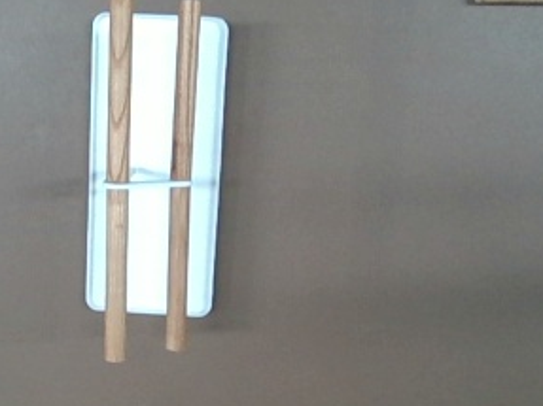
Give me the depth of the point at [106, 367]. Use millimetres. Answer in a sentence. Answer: The camera sees the point at [106, 367] at a depth of 614 mm.
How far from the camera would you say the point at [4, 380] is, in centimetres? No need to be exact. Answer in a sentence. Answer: The point at [4, 380] appears at a camera distance of 61 cm.
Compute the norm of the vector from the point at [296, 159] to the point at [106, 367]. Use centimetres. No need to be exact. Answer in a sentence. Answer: The vector from the point at [296, 159] to the point at [106, 367] has a length of 24 cm.
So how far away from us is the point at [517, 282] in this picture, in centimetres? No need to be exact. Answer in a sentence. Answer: Looking through the camera, the point at [517, 282] is about 64 cm away.
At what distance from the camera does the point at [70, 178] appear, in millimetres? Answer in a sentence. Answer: Along the camera's viewing axis, the point at [70, 178] is 593 mm out.
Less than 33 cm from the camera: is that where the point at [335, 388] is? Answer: no
